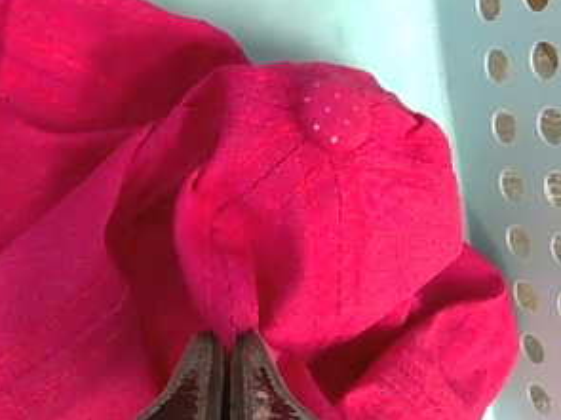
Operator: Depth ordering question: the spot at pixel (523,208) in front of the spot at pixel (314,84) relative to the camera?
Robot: no
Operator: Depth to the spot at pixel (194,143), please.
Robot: around 14.7 cm
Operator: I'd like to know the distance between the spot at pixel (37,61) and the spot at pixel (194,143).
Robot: around 3.8 cm
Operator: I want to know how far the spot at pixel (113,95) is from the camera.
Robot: around 15.8 cm
